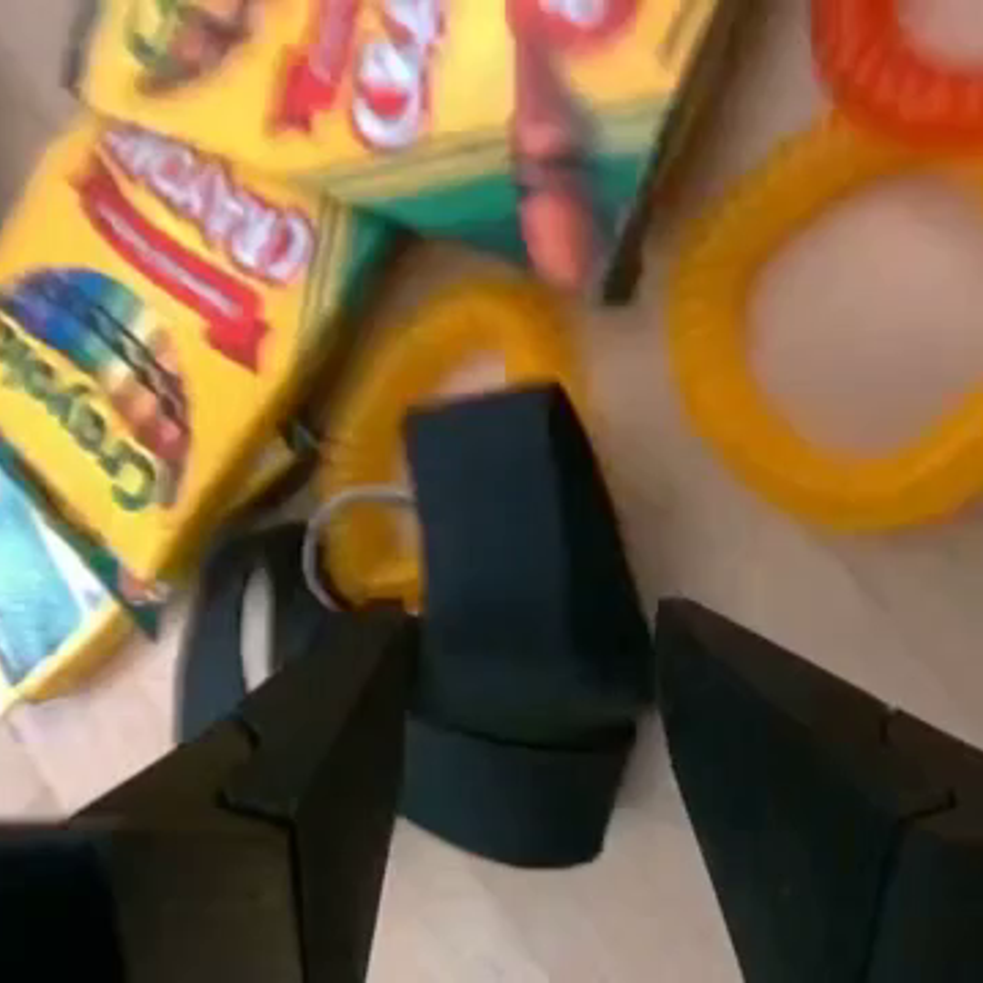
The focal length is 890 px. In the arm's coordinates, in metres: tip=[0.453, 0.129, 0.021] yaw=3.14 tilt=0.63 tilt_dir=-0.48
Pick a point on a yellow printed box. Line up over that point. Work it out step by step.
Yellow printed box: pixel (143, 331)
Spot straight below the gripper: (551, 633)
Error right in the image ≈ -0.081 m
Error up in the image ≈ 0.041 m
Image right, in the arm's axes = (cos(yaw), sin(yaw)) = (cos(3.14), sin(3.14)) = (-1.000, 0.002)
Image up, in the arm's axes = (-sin(yaw), cos(yaw)) = (-0.002, -1.000)
Move = error right × image right + error up × image up = -0.081 × (-1.000, 0.002) + 0.041 × (-0.002, -1.000) = (0.081, -0.041) m
Target = tip + move = (0.453, 0.129) + (0.081, -0.041) = (0.534, 0.088) m
Length of the move = √(0.081² + (-0.041)²) = 0.091 m
Already lined up (within 0.02 m)? 0.091 ≥ 0.02, so no
